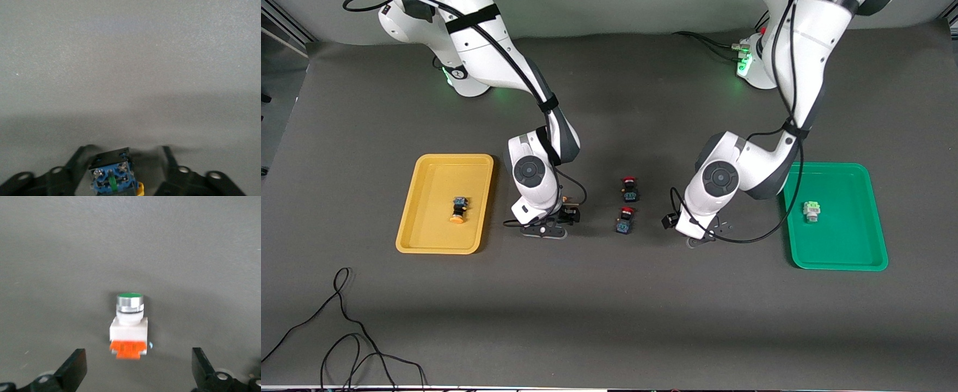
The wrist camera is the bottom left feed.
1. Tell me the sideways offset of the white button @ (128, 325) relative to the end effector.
0.5 inches left.
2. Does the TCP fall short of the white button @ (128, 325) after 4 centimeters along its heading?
No.
